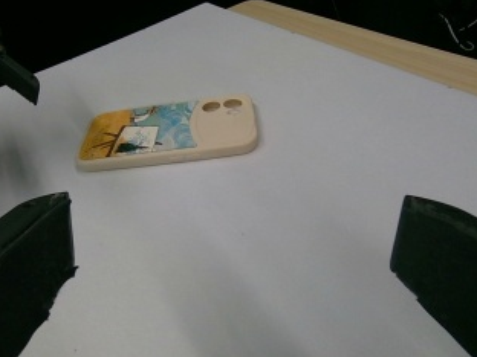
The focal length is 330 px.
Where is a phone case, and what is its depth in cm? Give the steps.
Location: (197, 128)
Edge pixels: (82, 144), (255, 122)
Span in pixels = sqrt((255 - 82)^2 + (144 - 122)^2) = 174 px
Actual span: about 16.6 cm
Depth = focal length * actual span / span in pixels = 330 * 16.6 / 174 = 31.5 cm
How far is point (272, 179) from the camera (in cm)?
26.0
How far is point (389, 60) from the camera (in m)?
0.346
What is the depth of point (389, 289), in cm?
18.7
